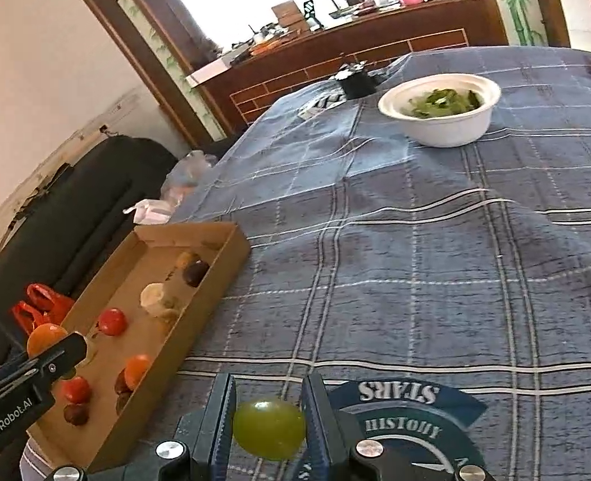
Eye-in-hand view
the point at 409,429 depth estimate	17 centimeters
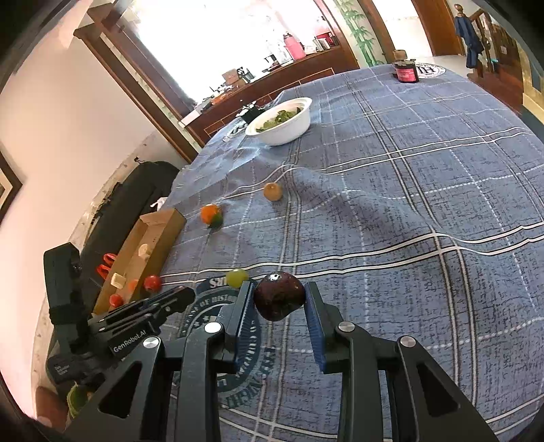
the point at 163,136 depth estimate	162 centimeters
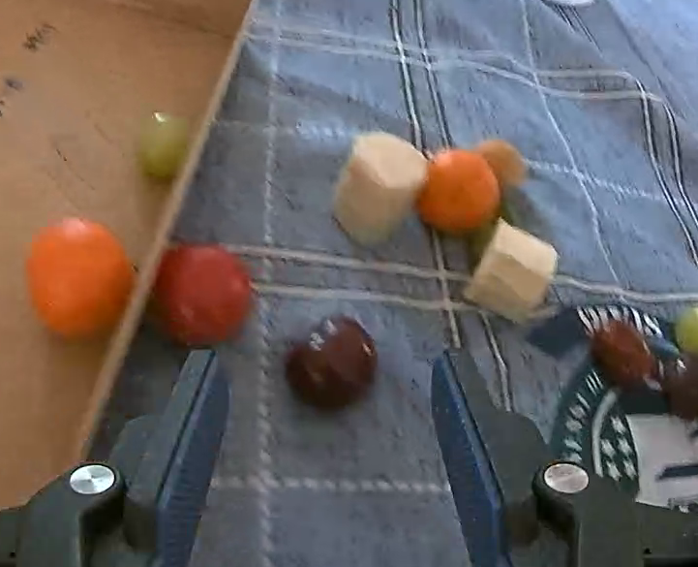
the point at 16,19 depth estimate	25 centimeters
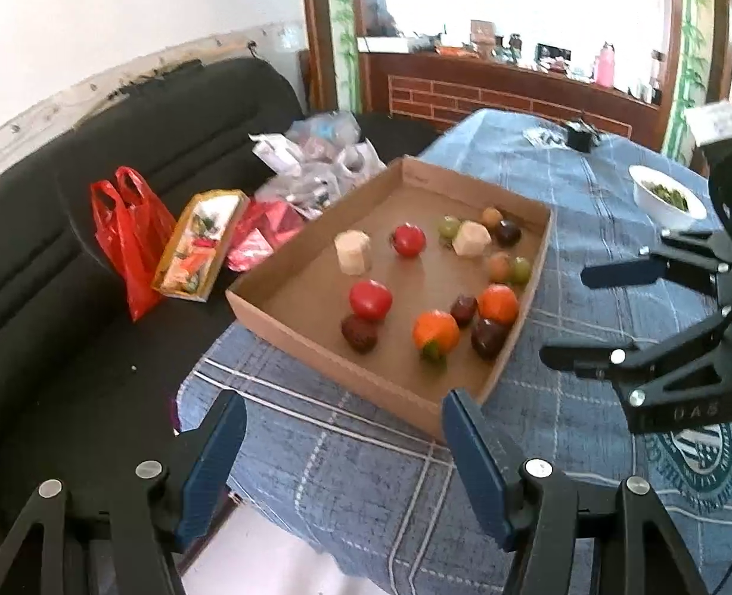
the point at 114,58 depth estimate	81 centimeters
